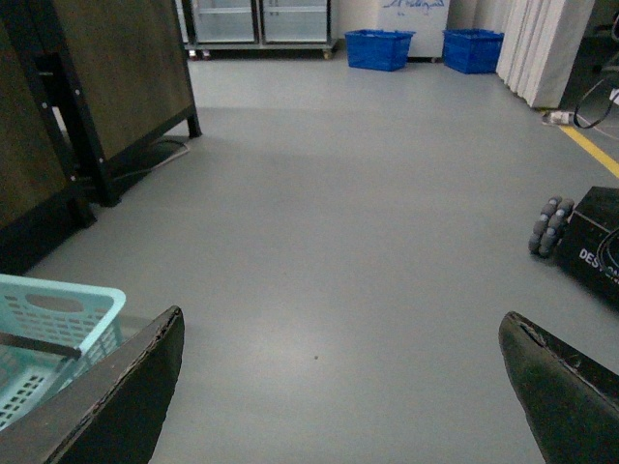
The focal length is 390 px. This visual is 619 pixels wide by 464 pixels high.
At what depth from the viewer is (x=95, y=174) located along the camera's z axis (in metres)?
1.198

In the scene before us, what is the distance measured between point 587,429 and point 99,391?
90 mm

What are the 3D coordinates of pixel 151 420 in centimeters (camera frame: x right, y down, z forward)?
(-3.4, 4.0, 8.2)

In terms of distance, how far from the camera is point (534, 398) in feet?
0.280

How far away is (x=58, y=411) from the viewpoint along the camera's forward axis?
2.52 inches

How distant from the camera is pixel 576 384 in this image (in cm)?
7.4

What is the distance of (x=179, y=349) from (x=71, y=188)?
1181mm

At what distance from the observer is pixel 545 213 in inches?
37.38

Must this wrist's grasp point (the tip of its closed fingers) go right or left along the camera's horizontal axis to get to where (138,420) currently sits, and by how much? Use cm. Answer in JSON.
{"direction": "left", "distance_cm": 4.3}

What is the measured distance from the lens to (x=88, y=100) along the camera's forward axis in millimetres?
1122

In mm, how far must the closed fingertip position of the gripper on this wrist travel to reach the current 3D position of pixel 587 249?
942

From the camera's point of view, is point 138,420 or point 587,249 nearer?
point 138,420

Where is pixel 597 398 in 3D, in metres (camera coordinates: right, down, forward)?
(0.052, 0.030, 0.069)

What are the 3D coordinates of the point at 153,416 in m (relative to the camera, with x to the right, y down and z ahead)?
(-0.034, 0.039, 0.083)

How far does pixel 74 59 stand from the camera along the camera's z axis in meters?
1.065

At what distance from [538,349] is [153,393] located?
0.084 metres

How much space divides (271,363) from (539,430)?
26.47 inches

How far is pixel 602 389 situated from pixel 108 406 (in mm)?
89

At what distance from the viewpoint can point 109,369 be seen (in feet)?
0.240

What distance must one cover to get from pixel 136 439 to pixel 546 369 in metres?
0.087

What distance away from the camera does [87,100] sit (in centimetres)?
111.8
